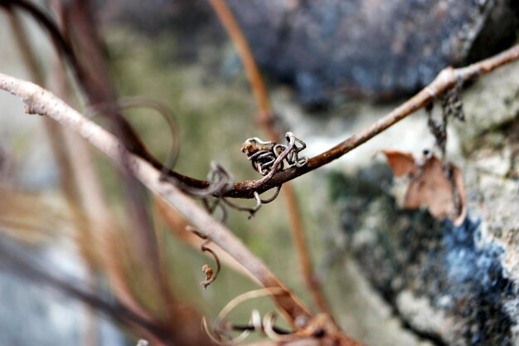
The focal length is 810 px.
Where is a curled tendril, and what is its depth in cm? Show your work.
Location: (150, 105)
Edge pixels: (97, 103), (179, 144)
Size in the image = sqrt((179 - 97)^2 + (144 - 103)^2) = 92 px
Physical size ≈ 2.5 cm
Distance = focal length * physical size / size in the image = 810 * 2.5 / 92 = 22.0 cm
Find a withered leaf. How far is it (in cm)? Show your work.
Location: (431, 186)
Edge pixels: (384, 151), (466, 213)
Size in the image = sqrt((466 - 384)^2 + (213 - 151)^2) = 103 px
Physical size ≈ 2.5 cm
Distance = focal length * physical size / size in the image = 810 * 2.5 / 103 = 19.7 cm
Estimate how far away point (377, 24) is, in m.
0.224
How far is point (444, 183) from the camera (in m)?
0.196
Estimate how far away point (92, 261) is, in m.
0.289
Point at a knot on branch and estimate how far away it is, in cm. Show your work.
Location: (274, 153)
Edge pixels: (242, 151), (307, 158)
Size in the image = sqrt((307 - 242)^2 + (158 - 151)^2) = 65 px
Physical size ≈ 1.4 cm
Distance = focal length * physical size / size in the image = 810 * 1.4 / 65 = 17.4 cm
